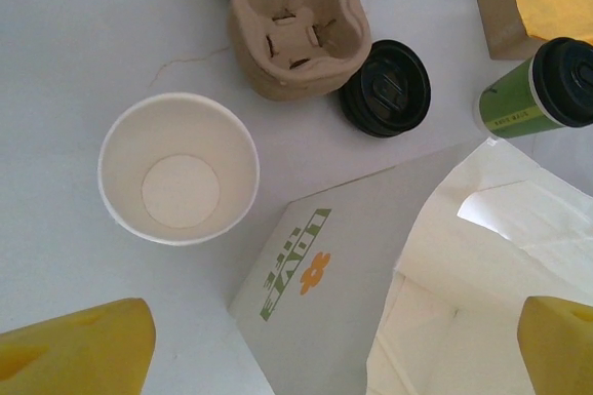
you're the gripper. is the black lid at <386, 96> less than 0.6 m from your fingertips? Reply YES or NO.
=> YES
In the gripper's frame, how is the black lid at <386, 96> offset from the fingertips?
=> right by 0.053 m; down by 0.038 m; forward by 0.324 m
